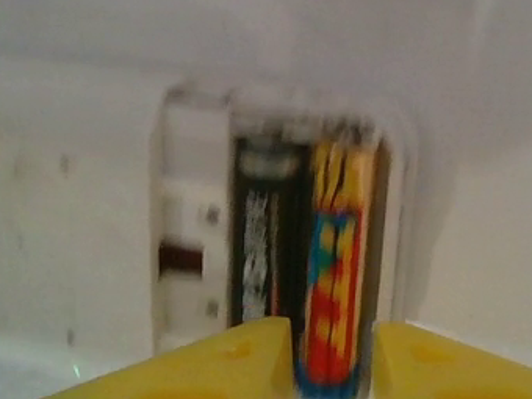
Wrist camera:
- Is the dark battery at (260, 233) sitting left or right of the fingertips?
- Left.
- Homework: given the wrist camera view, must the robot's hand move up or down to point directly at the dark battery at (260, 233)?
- Up.
